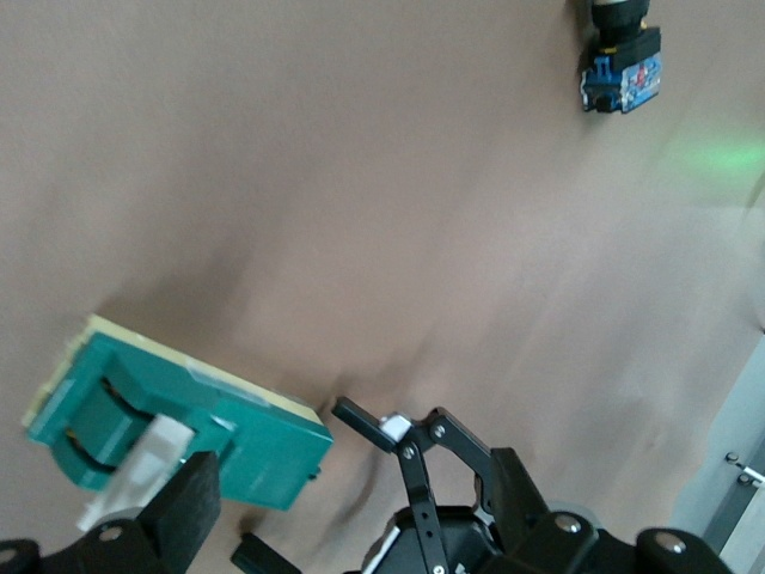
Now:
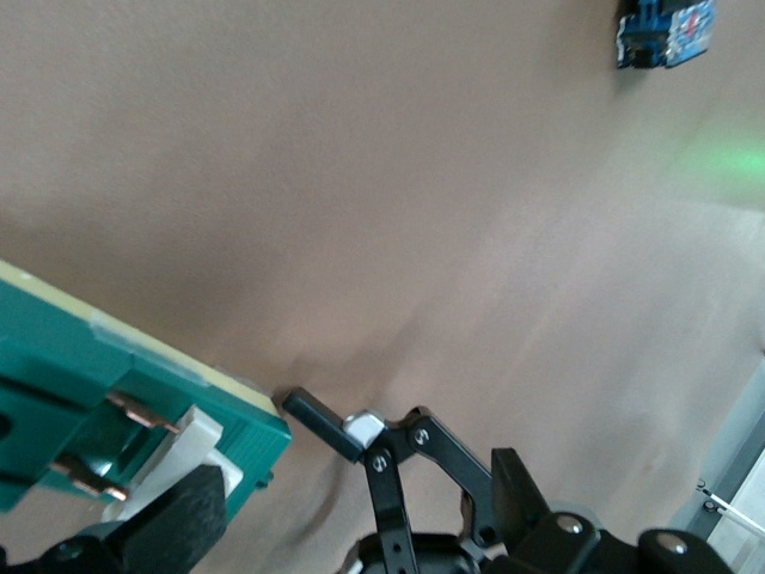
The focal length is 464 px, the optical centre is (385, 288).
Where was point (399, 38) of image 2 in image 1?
[396, 124]
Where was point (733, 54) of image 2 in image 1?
[693, 79]
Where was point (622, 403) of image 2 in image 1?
[619, 390]
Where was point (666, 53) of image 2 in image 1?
[621, 101]
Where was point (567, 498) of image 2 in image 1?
[571, 479]
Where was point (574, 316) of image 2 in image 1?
[565, 319]
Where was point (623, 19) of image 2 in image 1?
[584, 73]
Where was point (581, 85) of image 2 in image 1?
[553, 130]
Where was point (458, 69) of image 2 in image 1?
[445, 138]
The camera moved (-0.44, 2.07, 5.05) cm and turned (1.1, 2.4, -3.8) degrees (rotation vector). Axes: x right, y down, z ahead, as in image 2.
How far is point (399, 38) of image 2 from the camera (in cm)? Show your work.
In image 1: (396, 124)
Lens distortion: small
Corrected for the turn = (396, 124) rotated by (-1.1, -2.4, 3.8) degrees = (387, 134)
Disparity in y = 134 − 38 = 96 px
Pixels from centre = 134 − 288 = -154 px
Depth = (focal length × move down − pixels from centre × move ahead) / disparity = (464 × 2.07 − (-154) × 5.05) / 96 = (960.48 − (-777.7)) / 96 = 1738.18 / 96 = 18.1 cm
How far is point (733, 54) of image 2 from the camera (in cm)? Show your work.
In image 1: (693, 79)
Lens distortion: small
Corrected for the turn = (693, 79) rotated by (-1.1, -2.4, 3.8) degrees = (676, 114)
Disparity in y = 114 − 54 = 60 px
Pixels from centre = 114 − 288 = -174 px
Depth = (focal length × move down − pixels from centre × move ahead) / disparity = (464 × 2.07 − (-174) × 5.05) / 60 = (960.48 − (-878.7)) / 60 = 1839.18 / 60 = 30.7 cm
